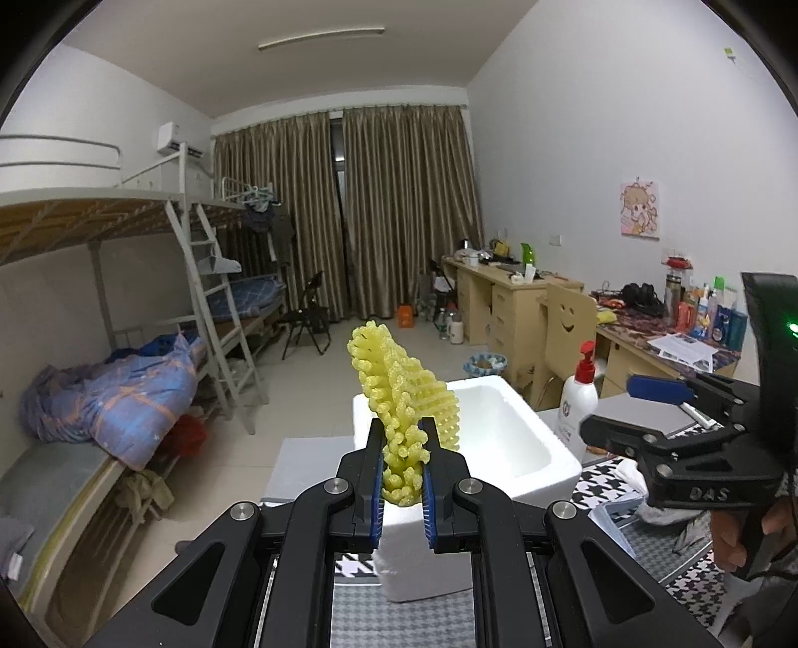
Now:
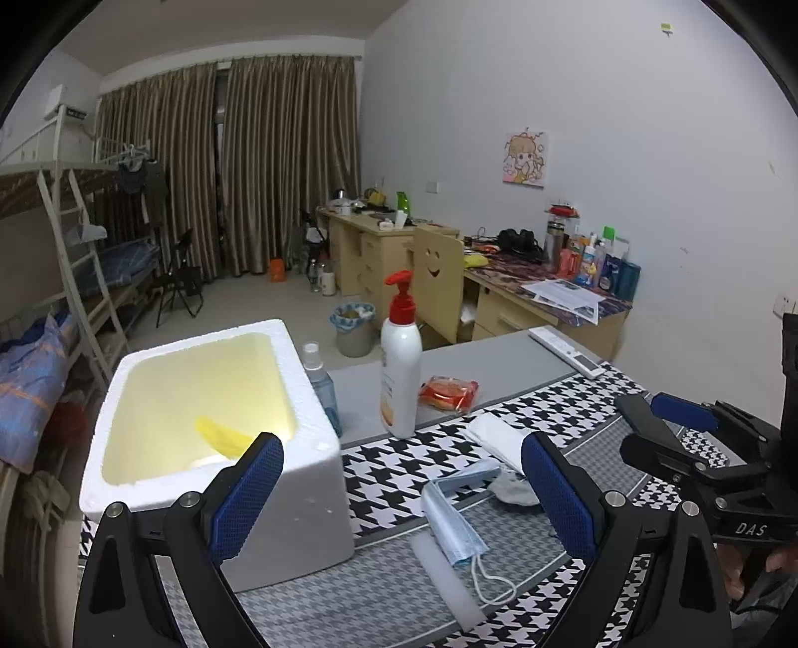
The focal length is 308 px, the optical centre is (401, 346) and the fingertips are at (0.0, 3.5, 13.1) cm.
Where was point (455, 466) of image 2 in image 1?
[608, 497]
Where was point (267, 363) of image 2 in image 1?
[495, 408]
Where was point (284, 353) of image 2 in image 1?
[515, 403]
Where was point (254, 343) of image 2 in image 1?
[479, 393]
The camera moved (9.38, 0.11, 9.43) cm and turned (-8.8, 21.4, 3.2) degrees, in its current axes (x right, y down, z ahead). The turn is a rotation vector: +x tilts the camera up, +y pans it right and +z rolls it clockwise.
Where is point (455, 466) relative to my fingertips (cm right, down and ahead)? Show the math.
In image 1: (608, 497)
Lens distortion: too large to triangulate
Depth ≈ 33.4 cm
Right of the camera ≈ 6.2 cm
Down from the camera ≈ 13.8 cm
Offset = (right, down, depth) - fingertips = (6.2, 13.8, 33.4) - (0.0, 3.5, 13.1) = (6.2, 10.3, 20.3) cm
Would the fingertips close on that exact spot? no
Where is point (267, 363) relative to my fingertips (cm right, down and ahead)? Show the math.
In image 1: (495, 408)
Lens distortion: too large to triangulate
Depth ≈ 26.3 cm
Right of the camera ≈ -12.4 cm
Down from the camera ≈ 1.5 cm
Offset = (right, down, depth) - fingertips = (-12.4, 1.5, 26.3) - (0.0, 3.5, 13.1) = (-12.4, -2.0, 13.2) cm
Would the fingertips close on that exact spot? no
